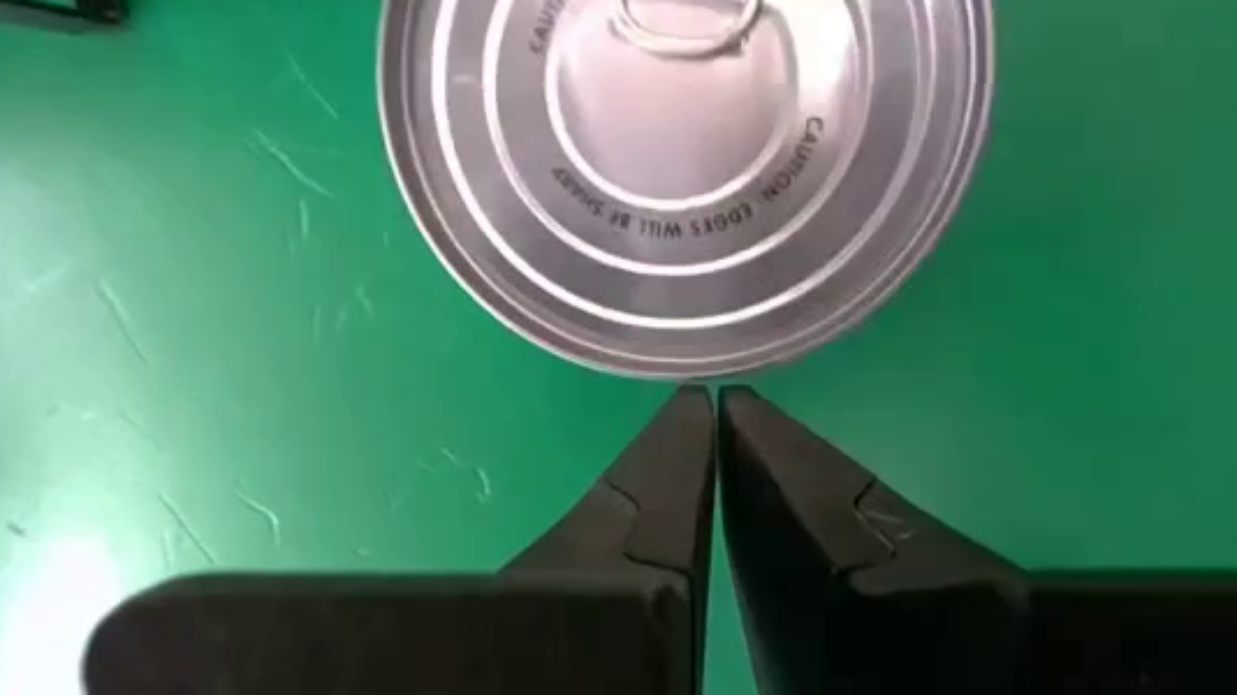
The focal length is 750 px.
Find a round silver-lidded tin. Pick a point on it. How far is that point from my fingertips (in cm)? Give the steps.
Where the fingertips would meet: pixel (715, 416), depth ≈ 11.0 cm
Round silver-lidded tin: pixel (686, 105), depth ≈ 11.6 cm
Ahead = object depth − fingertip depth = 11.6 − 11.0 = 0.6 cm
Right of the fingertips ≈ -0.4 cm
Down from the fingertips ≈ -4.7 cm
Straight-line distance = √(ahead² + right² + down²) = √(0.6² + (-0.4)² + (-4.7)²) = 4.8 cm
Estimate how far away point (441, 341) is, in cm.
15.2
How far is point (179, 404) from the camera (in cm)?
16.5
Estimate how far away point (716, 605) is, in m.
0.151
